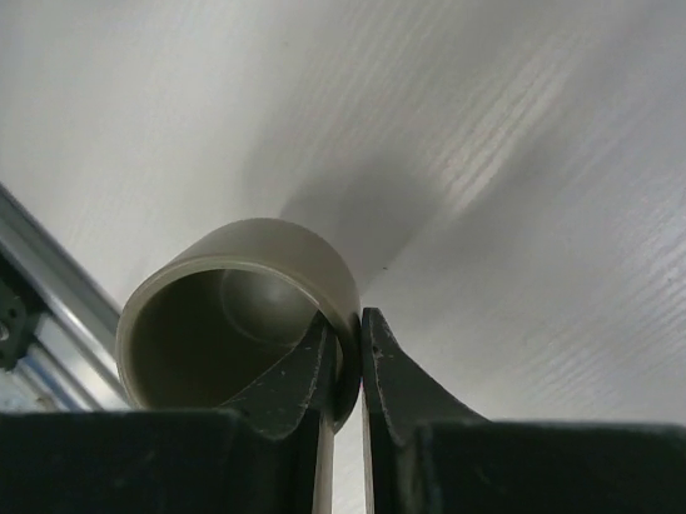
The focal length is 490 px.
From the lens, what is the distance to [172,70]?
7.96 inches

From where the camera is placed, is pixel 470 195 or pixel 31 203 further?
pixel 31 203

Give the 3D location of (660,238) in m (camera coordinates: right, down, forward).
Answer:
(0.093, -0.005, 0.138)

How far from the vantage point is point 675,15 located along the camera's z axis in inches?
4.78

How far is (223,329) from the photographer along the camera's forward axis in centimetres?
17.1

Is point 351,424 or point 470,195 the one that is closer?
point 351,424

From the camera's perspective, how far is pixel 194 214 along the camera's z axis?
0.723ft

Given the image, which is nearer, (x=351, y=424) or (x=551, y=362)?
(x=351, y=424)

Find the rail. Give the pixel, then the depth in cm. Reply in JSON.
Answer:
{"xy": [38, 285], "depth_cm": 28.3}

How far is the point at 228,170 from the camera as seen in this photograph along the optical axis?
20.4 centimetres

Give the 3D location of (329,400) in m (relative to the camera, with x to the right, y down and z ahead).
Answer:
(-0.002, 0.024, 0.082)

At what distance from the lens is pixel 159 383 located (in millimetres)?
144

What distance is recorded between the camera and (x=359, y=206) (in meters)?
0.181

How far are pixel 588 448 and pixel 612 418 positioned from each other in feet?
0.504

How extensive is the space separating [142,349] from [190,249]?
3.2 cm

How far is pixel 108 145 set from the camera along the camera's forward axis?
0.764 ft

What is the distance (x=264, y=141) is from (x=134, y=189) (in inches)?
3.16
